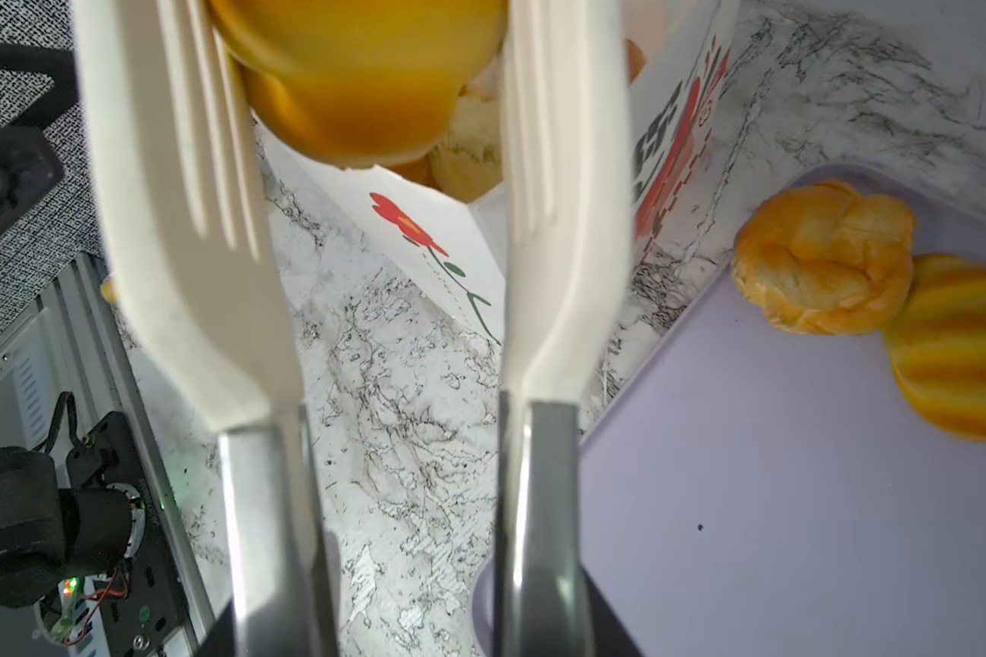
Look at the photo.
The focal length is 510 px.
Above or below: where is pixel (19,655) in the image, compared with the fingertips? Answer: Below.
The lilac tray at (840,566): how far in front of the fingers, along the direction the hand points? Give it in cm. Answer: Around 11.6 cm.
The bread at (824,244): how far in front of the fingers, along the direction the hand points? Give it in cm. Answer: Around 20.0 cm.
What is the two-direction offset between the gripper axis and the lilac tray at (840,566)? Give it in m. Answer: Right by 0.223 m / down by 0.174 m.
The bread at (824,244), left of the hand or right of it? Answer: Right.
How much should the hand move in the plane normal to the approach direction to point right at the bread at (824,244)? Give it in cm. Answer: Right by 22.4 cm / down by 3.4 cm.
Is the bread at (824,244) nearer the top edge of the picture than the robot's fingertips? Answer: Yes.
